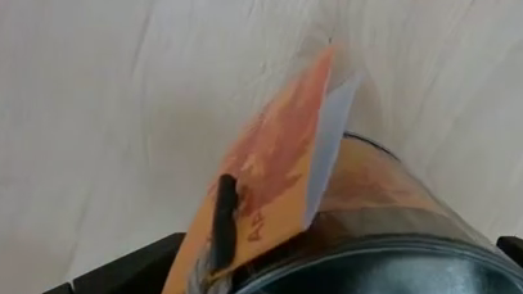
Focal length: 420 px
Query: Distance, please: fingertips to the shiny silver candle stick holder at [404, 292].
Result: About 3.8 centimeters
